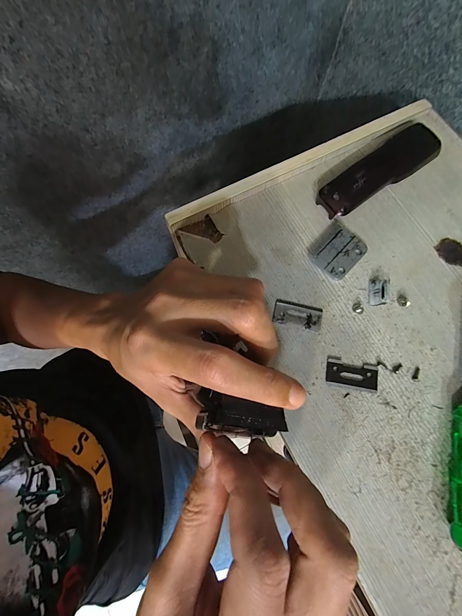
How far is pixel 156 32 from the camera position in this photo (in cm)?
32.5

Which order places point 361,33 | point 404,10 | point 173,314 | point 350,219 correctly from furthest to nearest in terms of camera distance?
point 361,33 > point 404,10 > point 350,219 > point 173,314

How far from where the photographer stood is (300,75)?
476 millimetres

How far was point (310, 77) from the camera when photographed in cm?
46.9

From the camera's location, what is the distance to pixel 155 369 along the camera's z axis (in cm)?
14.2

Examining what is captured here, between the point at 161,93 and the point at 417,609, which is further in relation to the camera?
the point at 161,93

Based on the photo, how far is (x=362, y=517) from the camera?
0.199 metres

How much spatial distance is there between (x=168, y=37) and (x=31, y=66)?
0.157 meters

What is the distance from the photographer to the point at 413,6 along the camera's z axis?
0.989ft

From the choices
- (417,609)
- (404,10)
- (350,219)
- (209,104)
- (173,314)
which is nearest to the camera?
(173,314)

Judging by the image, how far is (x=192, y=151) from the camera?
1.640 ft

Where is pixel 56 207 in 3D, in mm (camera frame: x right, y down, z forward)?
(-286, -165, 453)

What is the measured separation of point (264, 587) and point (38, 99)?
46.3cm

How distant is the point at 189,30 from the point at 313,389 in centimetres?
43.2

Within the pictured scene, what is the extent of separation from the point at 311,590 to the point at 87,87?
47.7 cm

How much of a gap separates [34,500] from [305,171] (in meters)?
0.412

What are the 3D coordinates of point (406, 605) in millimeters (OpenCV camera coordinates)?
(115, 196, 185)

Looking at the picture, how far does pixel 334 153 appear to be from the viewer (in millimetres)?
283

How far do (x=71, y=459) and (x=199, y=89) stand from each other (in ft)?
1.730

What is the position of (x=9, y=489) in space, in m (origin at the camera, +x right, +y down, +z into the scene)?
(-0.195, 0.160, 0.241)

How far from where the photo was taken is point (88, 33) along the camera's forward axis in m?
0.291

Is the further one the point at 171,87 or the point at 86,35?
the point at 171,87

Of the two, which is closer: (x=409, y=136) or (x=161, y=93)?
(x=409, y=136)
